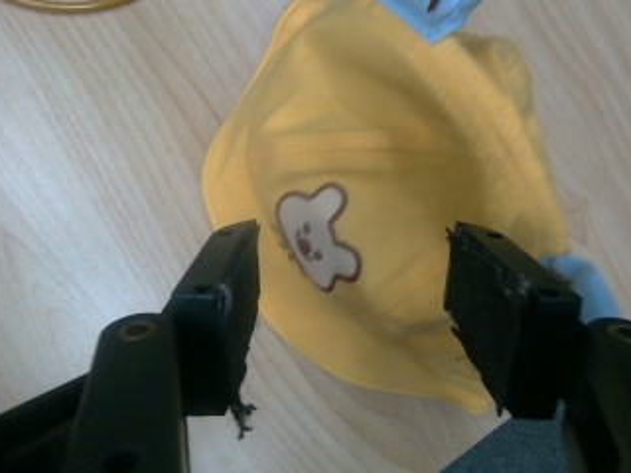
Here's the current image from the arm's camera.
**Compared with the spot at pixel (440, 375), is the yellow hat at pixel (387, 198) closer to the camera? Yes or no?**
yes

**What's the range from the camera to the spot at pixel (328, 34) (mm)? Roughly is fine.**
I'd estimate 160 mm.

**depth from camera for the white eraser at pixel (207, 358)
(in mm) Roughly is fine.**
No white eraser in view, so I can't say.

